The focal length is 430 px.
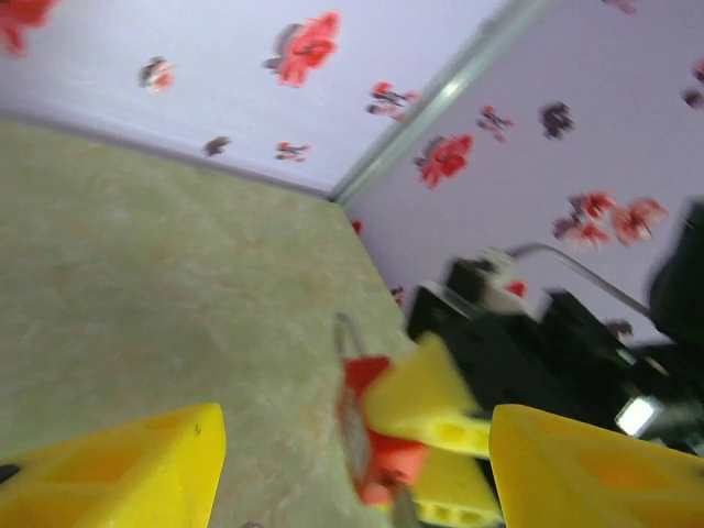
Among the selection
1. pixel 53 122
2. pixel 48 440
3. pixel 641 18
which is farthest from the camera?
pixel 641 18

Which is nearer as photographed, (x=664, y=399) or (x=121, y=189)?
(x=664, y=399)

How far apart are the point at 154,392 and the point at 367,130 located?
0.596 metres

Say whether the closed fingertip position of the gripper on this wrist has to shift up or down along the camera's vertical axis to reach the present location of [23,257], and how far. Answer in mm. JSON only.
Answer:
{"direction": "up", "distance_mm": 35}

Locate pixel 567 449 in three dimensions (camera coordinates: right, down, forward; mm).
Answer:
(35, 30, 70)

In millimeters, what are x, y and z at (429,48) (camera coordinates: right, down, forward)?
(128, -356, 712)

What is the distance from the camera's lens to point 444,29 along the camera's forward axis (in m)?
0.692

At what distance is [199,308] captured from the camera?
1.549 ft

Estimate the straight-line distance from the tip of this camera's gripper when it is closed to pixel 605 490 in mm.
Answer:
50

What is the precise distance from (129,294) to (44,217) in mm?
108

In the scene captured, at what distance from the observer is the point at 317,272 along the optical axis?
677 mm

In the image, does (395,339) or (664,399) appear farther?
(395,339)

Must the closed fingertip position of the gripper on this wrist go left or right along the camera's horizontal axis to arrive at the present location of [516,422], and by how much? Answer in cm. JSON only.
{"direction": "right", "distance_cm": 3.0}

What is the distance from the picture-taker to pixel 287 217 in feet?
2.365

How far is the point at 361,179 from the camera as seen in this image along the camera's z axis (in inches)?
34.77

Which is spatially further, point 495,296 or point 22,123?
point 22,123

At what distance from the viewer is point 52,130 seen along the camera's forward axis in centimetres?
51.4

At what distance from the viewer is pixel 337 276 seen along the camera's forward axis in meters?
0.709

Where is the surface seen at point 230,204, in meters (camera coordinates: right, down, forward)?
(-0.178, -0.087, 0.633)

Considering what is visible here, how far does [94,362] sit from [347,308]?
0.375 meters

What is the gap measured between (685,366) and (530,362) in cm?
9.5

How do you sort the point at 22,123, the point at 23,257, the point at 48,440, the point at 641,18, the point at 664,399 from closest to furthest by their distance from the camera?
1. the point at 664,399
2. the point at 48,440
3. the point at 23,257
4. the point at 22,123
5. the point at 641,18

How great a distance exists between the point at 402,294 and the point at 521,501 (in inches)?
29.99

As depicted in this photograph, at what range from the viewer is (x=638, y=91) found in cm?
62.0

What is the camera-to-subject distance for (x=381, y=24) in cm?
62.9

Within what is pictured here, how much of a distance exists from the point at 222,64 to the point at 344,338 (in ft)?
1.323

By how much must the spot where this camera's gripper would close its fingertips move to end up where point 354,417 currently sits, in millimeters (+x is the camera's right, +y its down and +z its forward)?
(0, 31, 75)
